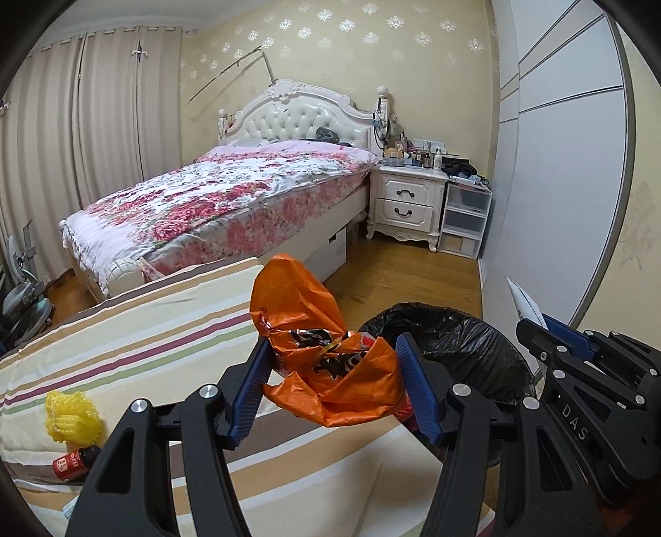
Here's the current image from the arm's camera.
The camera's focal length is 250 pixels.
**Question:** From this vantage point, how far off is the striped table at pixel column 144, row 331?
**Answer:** ~24.5 cm

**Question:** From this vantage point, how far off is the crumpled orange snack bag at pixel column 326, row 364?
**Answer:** ~10.3 cm

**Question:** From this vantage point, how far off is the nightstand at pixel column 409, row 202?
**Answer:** ~163.4 cm

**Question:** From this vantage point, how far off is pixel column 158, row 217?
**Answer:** ~57.2 cm

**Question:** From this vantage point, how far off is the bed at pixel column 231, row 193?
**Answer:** ~74.3 cm

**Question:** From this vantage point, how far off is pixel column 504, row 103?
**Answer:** ~107.2 cm

